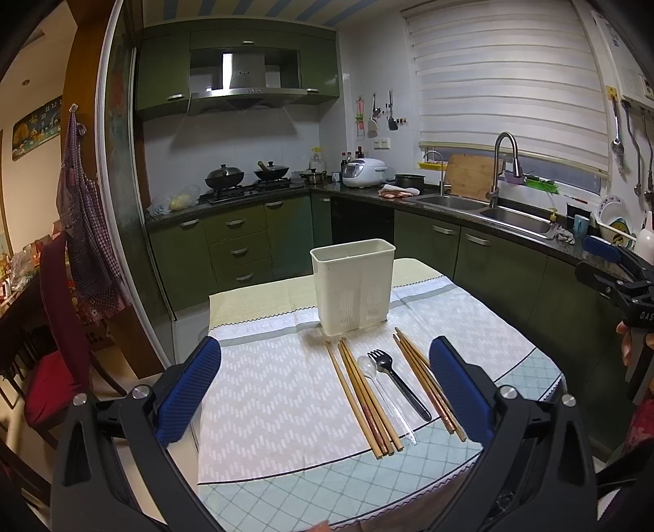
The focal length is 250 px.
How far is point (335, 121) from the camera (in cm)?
206.7
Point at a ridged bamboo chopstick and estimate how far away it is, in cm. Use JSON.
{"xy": [341, 350], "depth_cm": 42.6}
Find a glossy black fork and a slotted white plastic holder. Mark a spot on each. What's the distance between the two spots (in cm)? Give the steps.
Glossy black fork: pixel (382, 359), depth: about 38.7 cm
Slotted white plastic holder: pixel (352, 276), depth: about 41.6 cm
Gap across the image: about 14.4 cm
Depth gap = 41.6 - 38.7 = 2.9 cm
Straight-line distance = sqrt(gap across the image^2 + depth gap^2) = sqrt(14.4^2 + 2.9^2) = 14.7 cm
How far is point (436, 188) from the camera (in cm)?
153.5
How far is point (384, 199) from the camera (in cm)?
130.2
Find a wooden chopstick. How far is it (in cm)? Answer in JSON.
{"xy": [364, 425], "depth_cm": 28.5}
